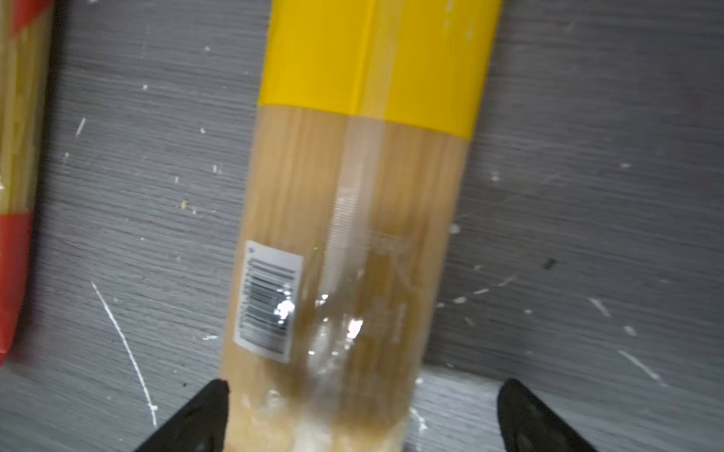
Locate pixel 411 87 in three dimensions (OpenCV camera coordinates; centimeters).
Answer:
(1.5, -4.1, 9.2)

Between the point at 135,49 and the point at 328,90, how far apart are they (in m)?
0.111

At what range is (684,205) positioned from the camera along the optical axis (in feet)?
0.336

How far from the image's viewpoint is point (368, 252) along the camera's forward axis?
0.095 meters

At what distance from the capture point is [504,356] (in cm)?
12.0

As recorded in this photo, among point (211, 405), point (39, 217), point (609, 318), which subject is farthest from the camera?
point (39, 217)

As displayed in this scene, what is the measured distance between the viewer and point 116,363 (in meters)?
0.161

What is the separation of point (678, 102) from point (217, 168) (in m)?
0.181

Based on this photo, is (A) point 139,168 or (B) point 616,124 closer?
(B) point 616,124

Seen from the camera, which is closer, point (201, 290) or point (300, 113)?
point (300, 113)

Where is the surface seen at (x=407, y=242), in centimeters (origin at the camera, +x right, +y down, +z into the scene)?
(1.5, 0.5, 9.5)

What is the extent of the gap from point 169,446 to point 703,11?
0.652 ft

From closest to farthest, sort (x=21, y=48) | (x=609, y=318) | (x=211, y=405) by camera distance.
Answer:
(x=211, y=405), (x=609, y=318), (x=21, y=48)

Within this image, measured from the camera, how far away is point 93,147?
0.151m

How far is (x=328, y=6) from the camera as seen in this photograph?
9.4cm

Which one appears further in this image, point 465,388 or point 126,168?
point 126,168

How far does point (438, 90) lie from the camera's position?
0.092 metres

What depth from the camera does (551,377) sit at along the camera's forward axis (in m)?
0.117

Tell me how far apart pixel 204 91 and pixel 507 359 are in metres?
0.170

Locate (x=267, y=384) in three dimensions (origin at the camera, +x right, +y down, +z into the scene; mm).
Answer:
(-32, 50, 101)

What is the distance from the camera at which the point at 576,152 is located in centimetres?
10.8

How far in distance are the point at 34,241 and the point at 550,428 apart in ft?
0.810
